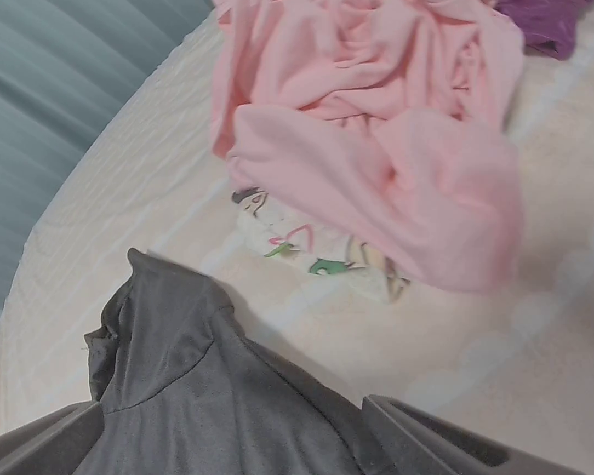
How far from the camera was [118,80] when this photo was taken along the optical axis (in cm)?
102.0

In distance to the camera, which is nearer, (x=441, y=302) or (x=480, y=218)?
(x=480, y=218)

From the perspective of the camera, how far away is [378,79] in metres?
0.136

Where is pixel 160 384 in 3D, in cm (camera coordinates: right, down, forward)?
(-9.3, 10.5, 16.9)

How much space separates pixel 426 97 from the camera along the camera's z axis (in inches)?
5.12

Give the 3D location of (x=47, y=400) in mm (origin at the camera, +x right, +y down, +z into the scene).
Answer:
(-339, 231, 257)

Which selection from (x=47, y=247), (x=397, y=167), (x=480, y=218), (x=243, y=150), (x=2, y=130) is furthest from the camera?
(x=2, y=130)

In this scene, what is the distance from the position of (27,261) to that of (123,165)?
755 mm

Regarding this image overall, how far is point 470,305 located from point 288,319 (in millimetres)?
96

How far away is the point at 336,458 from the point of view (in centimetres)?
10.5

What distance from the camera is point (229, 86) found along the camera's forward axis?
16.4cm

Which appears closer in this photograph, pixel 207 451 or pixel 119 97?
pixel 207 451

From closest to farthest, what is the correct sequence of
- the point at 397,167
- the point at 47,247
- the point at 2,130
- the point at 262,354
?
the point at 397,167, the point at 262,354, the point at 47,247, the point at 2,130

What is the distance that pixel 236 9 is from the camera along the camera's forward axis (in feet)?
0.468

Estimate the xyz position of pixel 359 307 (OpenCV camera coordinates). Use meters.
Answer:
(0.033, 0.035, 0.148)

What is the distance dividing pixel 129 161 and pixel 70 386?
41.0 centimetres

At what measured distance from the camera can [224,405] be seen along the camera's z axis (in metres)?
0.143

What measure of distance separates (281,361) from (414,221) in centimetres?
9.1

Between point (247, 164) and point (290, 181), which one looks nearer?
point (290, 181)

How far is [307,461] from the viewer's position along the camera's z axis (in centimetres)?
11.0

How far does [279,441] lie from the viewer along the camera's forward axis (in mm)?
117

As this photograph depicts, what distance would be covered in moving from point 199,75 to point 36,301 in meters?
0.617

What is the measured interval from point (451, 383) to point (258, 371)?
9.0 cm
